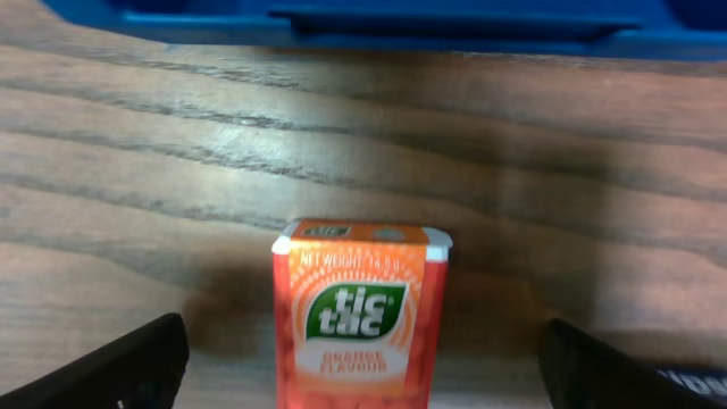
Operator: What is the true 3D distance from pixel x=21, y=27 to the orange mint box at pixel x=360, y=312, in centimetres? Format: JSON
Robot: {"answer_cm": 9.6}
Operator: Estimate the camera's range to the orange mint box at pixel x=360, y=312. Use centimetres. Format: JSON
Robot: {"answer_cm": 7.9}
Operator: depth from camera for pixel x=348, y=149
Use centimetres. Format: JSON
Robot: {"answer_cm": 8.4}
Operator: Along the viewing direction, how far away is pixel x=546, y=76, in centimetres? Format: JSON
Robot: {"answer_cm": 8.1}
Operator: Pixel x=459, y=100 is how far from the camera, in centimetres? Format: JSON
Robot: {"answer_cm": 8.2}
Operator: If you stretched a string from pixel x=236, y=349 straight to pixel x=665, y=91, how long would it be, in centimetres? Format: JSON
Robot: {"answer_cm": 12.0}
